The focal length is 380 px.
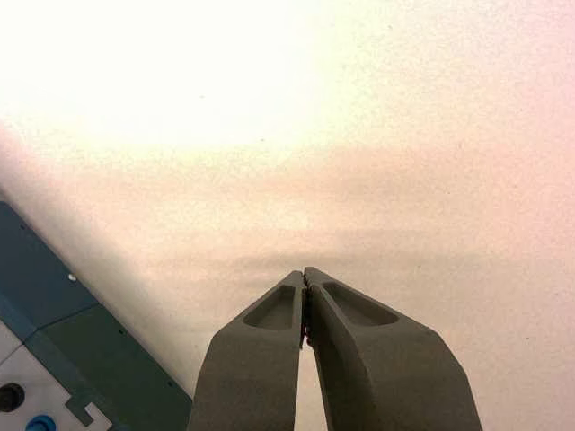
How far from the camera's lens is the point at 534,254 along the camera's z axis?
0.951 ft

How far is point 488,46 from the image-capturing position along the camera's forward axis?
296mm

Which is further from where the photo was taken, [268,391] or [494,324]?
[494,324]

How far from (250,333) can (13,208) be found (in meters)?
0.272

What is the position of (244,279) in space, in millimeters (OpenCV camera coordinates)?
(-31, 47, 279)

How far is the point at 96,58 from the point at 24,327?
19.7cm

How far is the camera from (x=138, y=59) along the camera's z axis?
0.927 ft

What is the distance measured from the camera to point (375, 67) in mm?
291

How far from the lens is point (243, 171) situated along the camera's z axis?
11.12 inches

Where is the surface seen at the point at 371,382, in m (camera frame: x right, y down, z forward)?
(0.016, 0.031, 0.071)

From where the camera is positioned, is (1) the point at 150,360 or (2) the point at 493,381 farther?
(2) the point at 493,381

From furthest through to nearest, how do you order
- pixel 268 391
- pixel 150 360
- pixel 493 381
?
pixel 493 381
pixel 150 360
pixel 268 391

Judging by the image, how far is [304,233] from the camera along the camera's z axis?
0.282 m

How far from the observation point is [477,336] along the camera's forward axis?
0.935 ft

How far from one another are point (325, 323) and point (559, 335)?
0.271 m

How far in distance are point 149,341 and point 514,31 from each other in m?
0.362

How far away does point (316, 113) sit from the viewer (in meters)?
0.287

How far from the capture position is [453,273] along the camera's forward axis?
0.286 metres

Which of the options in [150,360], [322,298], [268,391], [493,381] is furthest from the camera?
[493,381]

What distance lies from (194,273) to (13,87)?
0.194m

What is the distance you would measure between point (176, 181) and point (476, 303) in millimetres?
240

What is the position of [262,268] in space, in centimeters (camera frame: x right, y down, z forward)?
(-1.8, 3.9, 28.0)
